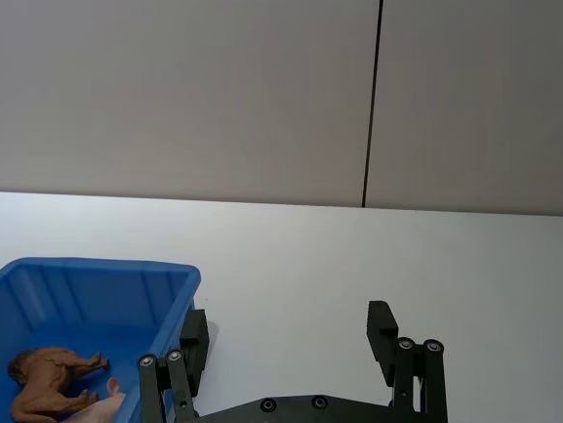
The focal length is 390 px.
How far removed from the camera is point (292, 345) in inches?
13.55

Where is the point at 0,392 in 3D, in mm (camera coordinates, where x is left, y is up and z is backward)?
(225, -145, -299)

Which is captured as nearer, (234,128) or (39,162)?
(234,128)

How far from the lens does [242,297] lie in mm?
401

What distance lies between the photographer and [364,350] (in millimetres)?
337

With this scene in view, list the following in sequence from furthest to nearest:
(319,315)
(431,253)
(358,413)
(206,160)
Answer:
(206,160) > (431,253) > (319,315) > (358,413)

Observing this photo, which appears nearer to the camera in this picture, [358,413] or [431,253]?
[358,413]

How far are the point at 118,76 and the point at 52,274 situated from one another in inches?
11.66

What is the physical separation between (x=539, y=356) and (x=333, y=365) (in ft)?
0.575

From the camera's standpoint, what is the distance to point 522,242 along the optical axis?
46.5cm

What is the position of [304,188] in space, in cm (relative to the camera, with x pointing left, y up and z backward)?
(-3.4, 3.4, -56.8)

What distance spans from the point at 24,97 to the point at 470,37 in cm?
59.3

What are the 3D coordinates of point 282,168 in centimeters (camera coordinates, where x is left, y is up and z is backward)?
(-0.1, 6.2, -55.8)

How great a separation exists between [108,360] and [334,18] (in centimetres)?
43.1

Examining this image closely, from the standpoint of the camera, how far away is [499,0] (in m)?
0.416

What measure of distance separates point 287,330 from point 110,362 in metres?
0.158

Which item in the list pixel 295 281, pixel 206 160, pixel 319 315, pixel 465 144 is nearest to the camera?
pixel 319 315

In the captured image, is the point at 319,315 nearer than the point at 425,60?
Yes

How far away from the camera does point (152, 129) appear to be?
1.801 feet

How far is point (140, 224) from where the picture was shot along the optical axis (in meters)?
0.530

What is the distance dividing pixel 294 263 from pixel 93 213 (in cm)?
31.6

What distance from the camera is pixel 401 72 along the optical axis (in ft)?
1.547

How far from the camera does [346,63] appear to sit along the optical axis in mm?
476
